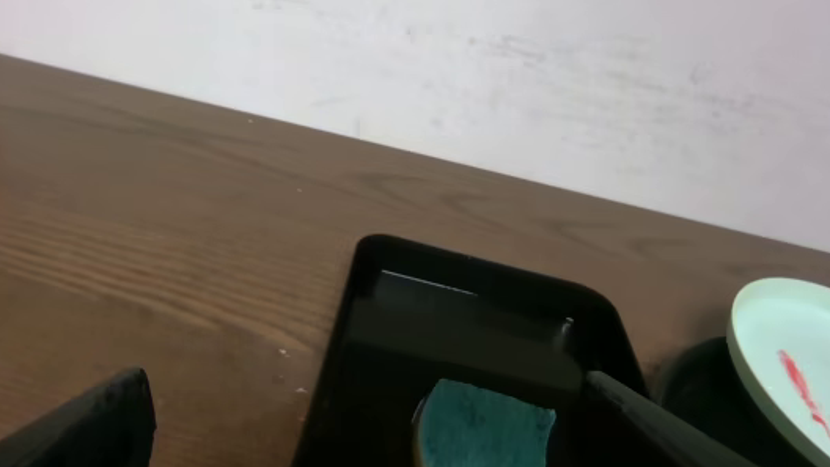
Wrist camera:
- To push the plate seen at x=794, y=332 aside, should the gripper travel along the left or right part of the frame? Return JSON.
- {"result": "right"}
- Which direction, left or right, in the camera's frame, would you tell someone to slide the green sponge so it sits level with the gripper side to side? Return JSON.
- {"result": "left"}
